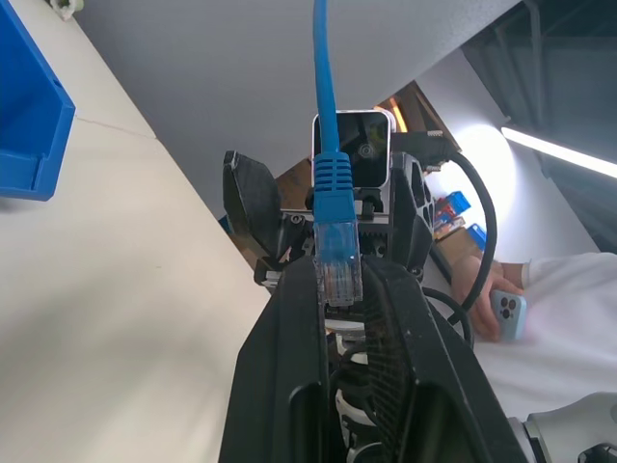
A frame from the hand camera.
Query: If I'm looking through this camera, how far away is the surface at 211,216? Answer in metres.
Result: 0.65 metres
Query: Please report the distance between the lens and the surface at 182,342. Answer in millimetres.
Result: 361 millimetres
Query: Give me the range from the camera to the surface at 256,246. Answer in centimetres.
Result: 17 centimetres
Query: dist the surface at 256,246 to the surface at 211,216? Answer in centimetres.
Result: 50 centimetres
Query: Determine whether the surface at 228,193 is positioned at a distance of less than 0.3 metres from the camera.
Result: yes
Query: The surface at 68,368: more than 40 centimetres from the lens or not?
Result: no
